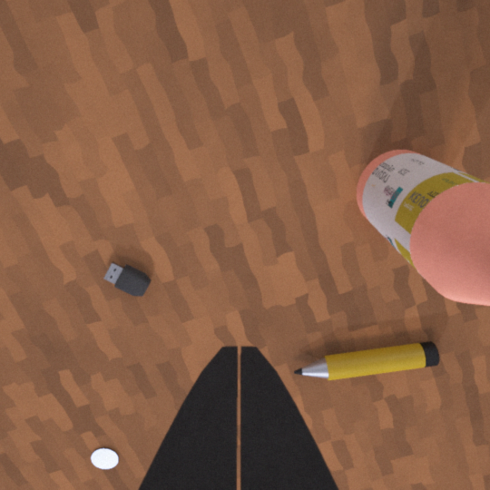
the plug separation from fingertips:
19.5 centimeters
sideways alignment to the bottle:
right: 9.6 centimeters
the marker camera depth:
33.9 centimeters
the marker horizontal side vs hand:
right
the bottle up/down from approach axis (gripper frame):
up: 1.4 centimeters
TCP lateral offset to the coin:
left: 11.8 centimeters
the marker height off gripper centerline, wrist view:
down: 12.7 centimeters
